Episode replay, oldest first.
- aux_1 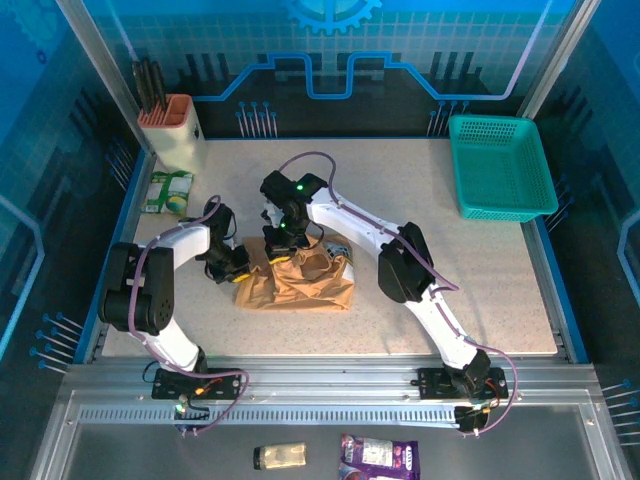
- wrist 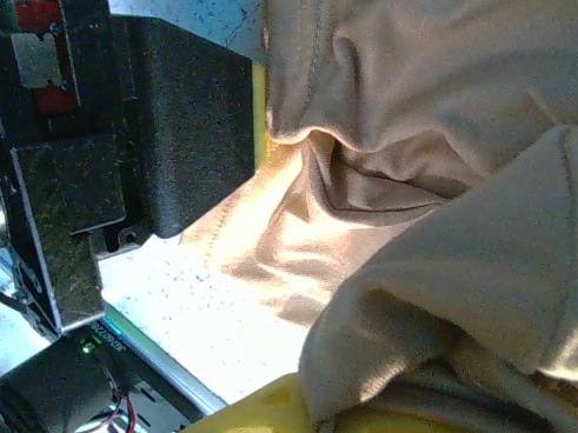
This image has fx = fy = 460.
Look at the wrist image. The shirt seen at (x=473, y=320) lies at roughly 0.08 metres from the camera.
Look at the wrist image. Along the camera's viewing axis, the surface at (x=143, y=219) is 0.13 metres out.
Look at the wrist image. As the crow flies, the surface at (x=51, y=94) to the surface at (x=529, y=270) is 0.09 metres.
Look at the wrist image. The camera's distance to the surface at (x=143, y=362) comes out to 0.33 metres.
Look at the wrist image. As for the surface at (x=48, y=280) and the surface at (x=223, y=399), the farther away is the surface at (x=223, y=399).
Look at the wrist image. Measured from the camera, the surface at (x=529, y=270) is 0.08 metres away.
